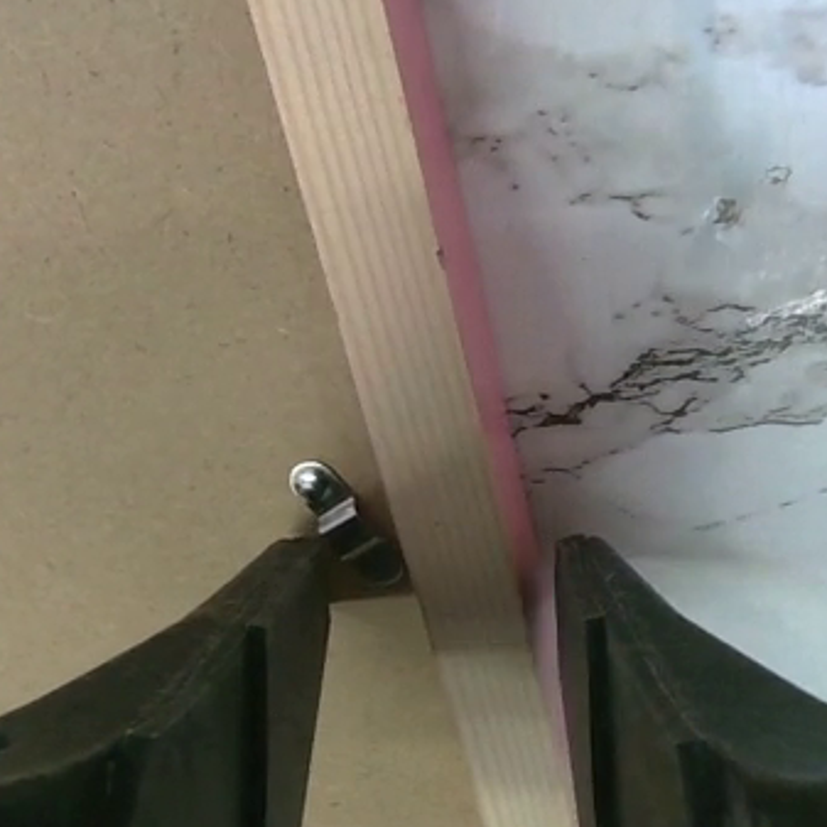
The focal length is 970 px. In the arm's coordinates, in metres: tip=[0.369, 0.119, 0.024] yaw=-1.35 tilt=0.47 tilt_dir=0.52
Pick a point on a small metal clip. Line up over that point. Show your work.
Small metal clip: at (361, 548)
Going straight down, the gripper lands at: (440, 559)
Error right in the picture ≈ -0.014 m
Error up in the picture ≈ -0.002 m
Picture right, in the arm's axes = (cos(yaw), sin(yaw)) = (cos(-1.35), sin(-1.35)) = (0.219, -0.976)
Picture up, in the arm's axes = (-sin(yaw), cos(yaw)) = (0.976, 0.219)
Move = error right · picture right + error up · picture up = -0.014 · (0.219, -0.976) + (-0.002) · (0.976, 0.219) = (-0.005, 0.013) m
Target = tip + move = (0.369, 0.119) + (-0.005, 0.013) = (0.364, 0.132) m
Distance to move = √((-0.005)² + 0.013²) = 0.014 m
Lined up already (within 0.02 m)? 0.014 < 0.02, so yes
